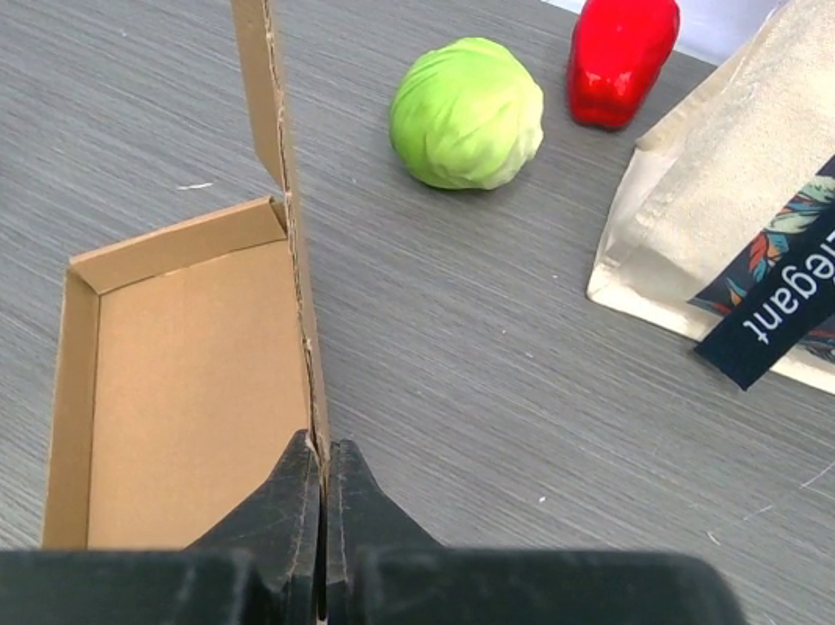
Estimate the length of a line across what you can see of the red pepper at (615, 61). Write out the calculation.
True size ≈ 6.2 cm
Endpoints: (571, 55), (661, 68)
Size in the image = sqrt((661 - 571)^2 + (68 - 55)^2) = 91 px
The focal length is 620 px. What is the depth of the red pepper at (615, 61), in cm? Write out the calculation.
Distance from the camera = focal length * true size / size in the image = 620 * 6.2 / 91 = 42.2 cm
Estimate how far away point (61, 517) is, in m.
0.307
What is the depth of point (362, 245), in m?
0.414
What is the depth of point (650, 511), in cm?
34.2
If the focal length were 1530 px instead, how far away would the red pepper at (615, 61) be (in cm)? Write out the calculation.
Distance from the camera = focal length * true size / size in the image = 1530 * 6.2 / 91 = 104.2 cm
